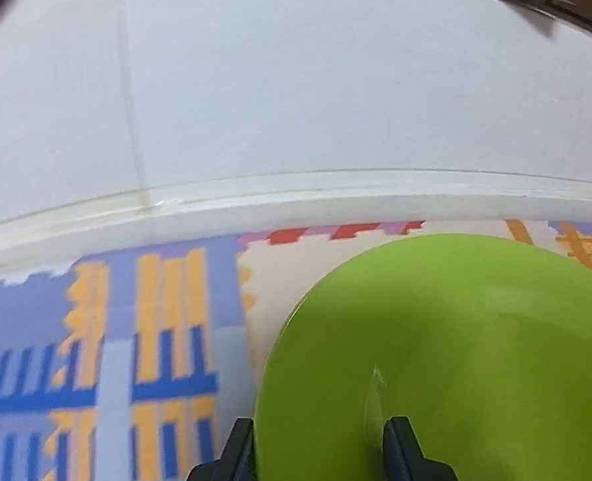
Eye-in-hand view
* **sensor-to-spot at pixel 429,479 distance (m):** 0.078
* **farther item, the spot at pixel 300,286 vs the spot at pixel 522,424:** spot at pixel 300,286
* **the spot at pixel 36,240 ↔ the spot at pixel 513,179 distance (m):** 0.492
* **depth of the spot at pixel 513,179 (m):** 0.412
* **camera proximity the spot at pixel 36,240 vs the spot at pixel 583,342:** spot at pixel 583,342
